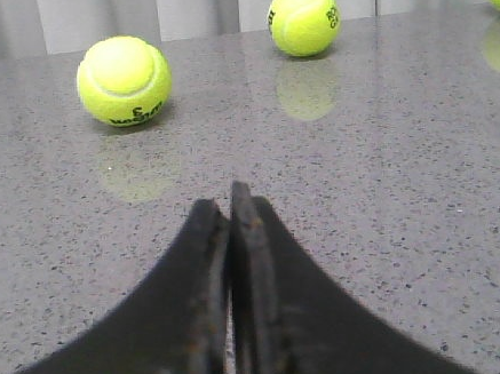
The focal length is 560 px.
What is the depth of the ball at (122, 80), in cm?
42.2
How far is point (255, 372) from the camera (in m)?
0.082
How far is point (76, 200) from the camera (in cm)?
34.4
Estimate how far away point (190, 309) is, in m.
0.075
